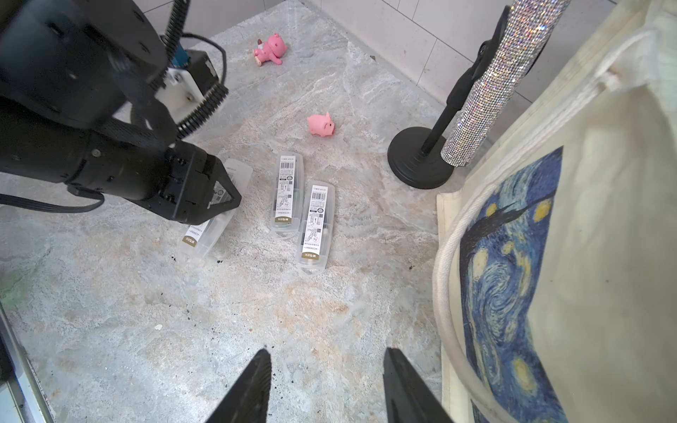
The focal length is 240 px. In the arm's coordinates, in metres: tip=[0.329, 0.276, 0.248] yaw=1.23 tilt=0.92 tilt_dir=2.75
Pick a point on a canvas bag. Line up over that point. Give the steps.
Canvas bag: pixel (555, 278)
Where the gripper would land: (318, 351)
Error right in the image ≈ 0.136 m
Error up in the image ≈ 0.039 m
Image right, in the arm's axes = (cos(yaw), sin(yaw)) = (cos(1.23), sin(1.23)) = (0.334, 0.942)
Image up, in the arm's axes = (-sin(yaw), cos(yaw)) = (-0.942, 0.334)
Move = error right · image right + error up · image up = 0.136 · (0.334, 0.942) + 0.039 · (-0.942, 0.334) = (0.009, 0.141) m
Goal = tip + move = (0.329, 0.276) + (0.009, 0.141) = (0.338, 0.417) m
Distance to move = √(0.009² + 0.141²) = 0.141 m
Lined up to begin with (within 0.02 m)? 0.141 ≥ 0.02, so no
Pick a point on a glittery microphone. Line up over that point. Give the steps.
Glittery microphone: pixel (534, 15)
Where the gripper would land: (318, 351)
Error right in the image ≈ 0.163 m
Error up in the image ≈ 0.228 m
Image right, in the arm's axes = (cos(yaw), sin(yaw)) = (cos(1.23), sin(1.23)) = (0.334, 0.942)
Image up, in the arm's axes = (-sin(yaw), cos(yaw)) = (-0.942, 0.334)
Move = error right · image right + error up · image up = 0.163 · (0.334, 0.942) + 0.228 · (-0.942, 0.334) = (-0.160, 0.230) m
Goal = tip + move = (0.329, 0.276) + (-0.160, 0.230) = (0.169, 0.506) m
Distance to move = √((-0.160)² + 0.230²) = 0.280 m
Lined up to begin with (within 0.02 m)? 0.280 ≥ 0.02, so no
